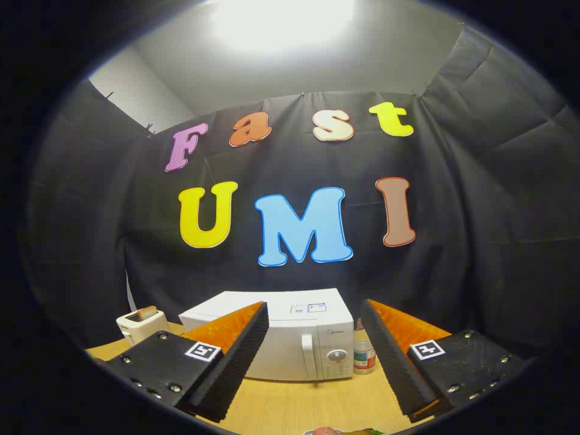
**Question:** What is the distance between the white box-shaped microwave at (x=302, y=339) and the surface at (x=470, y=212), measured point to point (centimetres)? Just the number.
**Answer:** 79.4

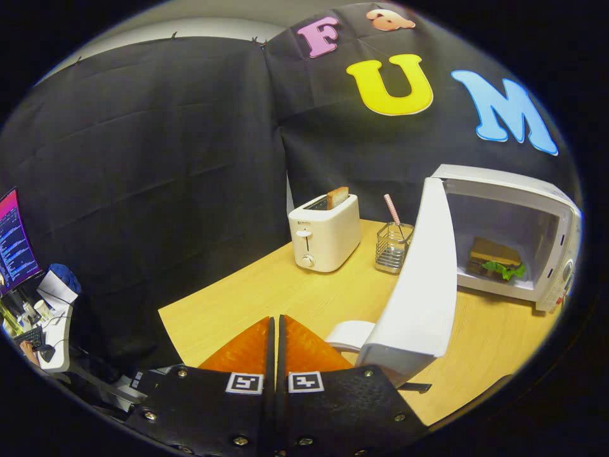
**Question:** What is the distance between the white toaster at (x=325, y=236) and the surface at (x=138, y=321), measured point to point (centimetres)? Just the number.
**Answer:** 89.1

